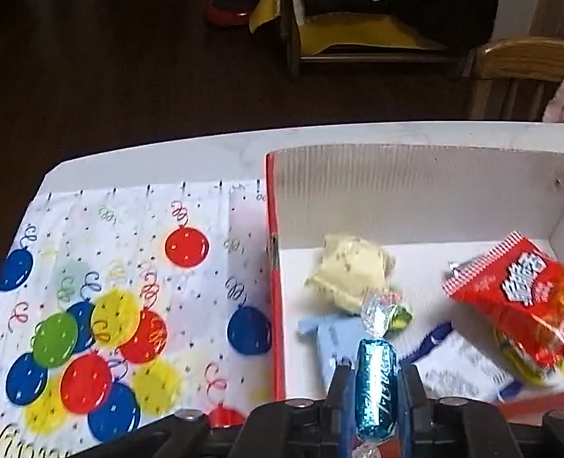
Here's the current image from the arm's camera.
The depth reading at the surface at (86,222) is 0.5 m.
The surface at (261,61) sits 2.2 m from the camera.
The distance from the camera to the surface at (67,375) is 0.4 m.
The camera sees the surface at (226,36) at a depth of 2.4 m.
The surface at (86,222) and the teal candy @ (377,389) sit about 0.4 m from each other.
